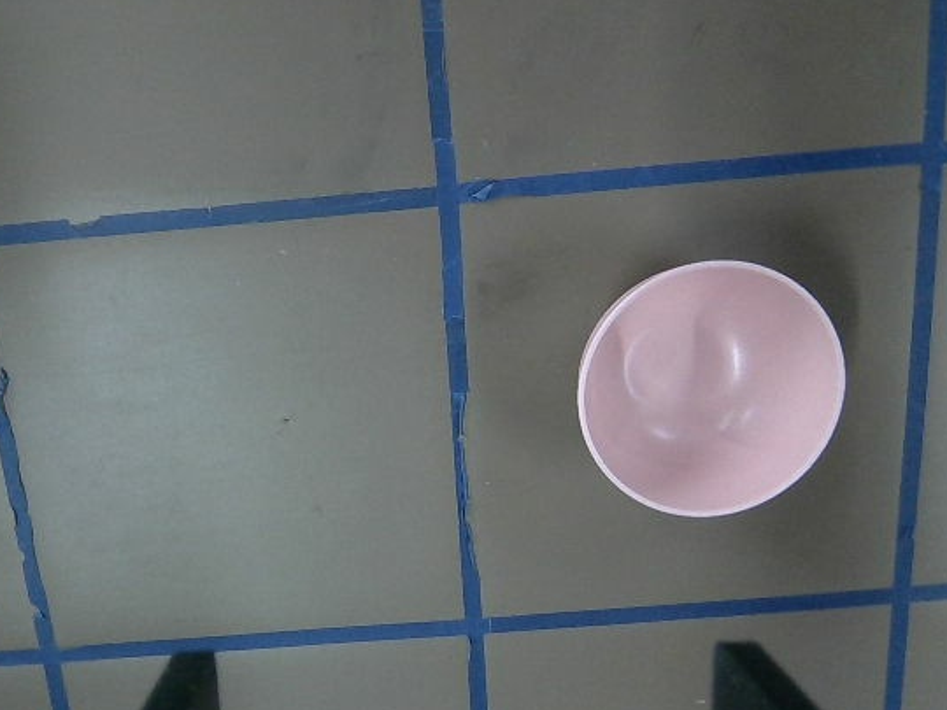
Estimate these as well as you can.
Must the jaws be moved left so they line up with the bowl @ [712, 388]? no
i need the depth for the bowl @ [712, 388] roughly 413 mm
Say whether I should move up or down, in my camera's view, to point at the bowl @ [712, 388]. up
